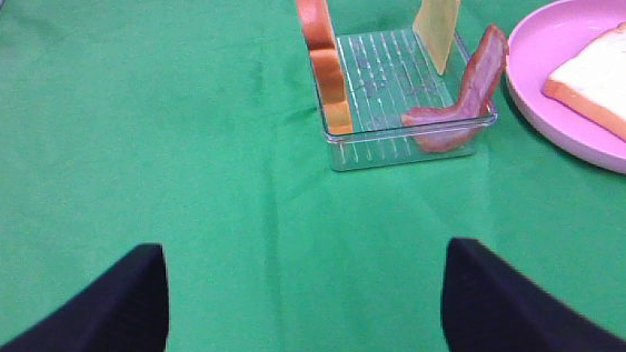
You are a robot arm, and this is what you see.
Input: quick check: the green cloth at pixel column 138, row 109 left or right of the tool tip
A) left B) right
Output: A
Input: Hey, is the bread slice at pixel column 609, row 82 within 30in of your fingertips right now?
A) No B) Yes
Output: B
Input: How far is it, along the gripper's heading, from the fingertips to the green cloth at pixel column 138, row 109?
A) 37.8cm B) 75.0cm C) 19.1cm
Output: A
